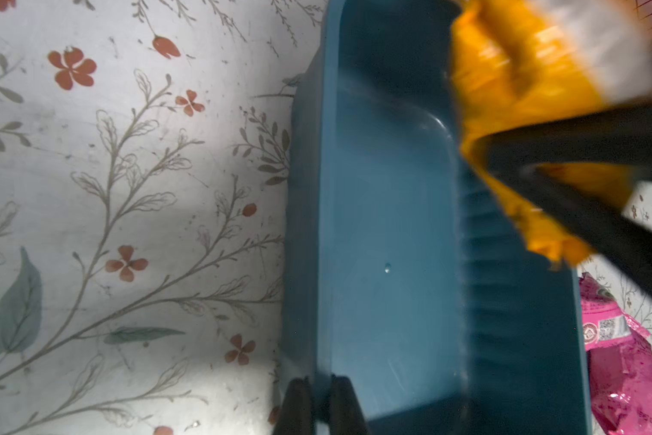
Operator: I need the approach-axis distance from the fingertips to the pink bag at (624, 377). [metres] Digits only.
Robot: 0.106
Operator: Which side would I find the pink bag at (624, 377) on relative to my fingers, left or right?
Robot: right
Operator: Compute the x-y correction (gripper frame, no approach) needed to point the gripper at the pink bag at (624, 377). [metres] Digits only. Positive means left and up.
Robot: (-0.268, -0.133)
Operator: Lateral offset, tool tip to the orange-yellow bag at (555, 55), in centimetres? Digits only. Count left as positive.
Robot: -6.6
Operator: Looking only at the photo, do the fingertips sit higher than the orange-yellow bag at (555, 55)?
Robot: no
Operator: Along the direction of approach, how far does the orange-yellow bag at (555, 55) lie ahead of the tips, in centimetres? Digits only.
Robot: 2.8
